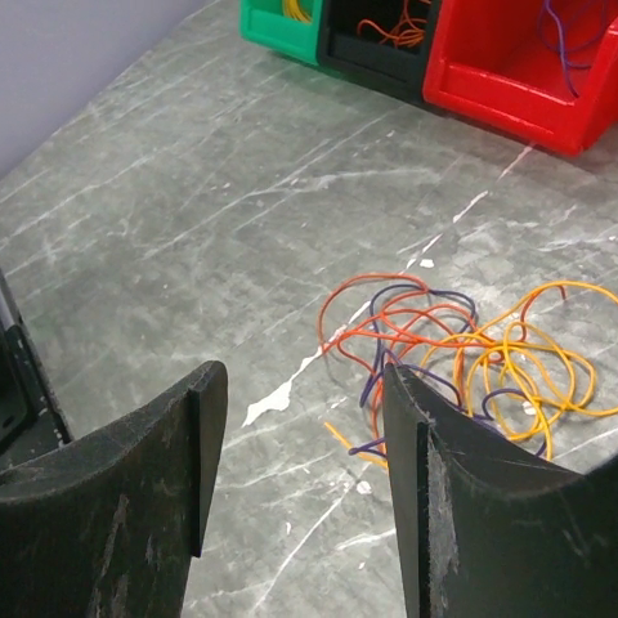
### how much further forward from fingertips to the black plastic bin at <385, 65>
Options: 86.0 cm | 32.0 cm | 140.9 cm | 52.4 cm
32.0 cm

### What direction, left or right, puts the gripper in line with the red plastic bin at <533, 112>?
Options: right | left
right

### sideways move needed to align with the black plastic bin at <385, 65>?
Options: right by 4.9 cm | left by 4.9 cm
right by 4.9 cm

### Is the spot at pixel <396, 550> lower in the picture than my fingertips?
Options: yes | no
yes

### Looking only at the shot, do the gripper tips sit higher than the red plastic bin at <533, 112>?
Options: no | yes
no

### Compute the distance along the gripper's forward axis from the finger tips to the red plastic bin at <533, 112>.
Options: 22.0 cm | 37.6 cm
22.0 cm

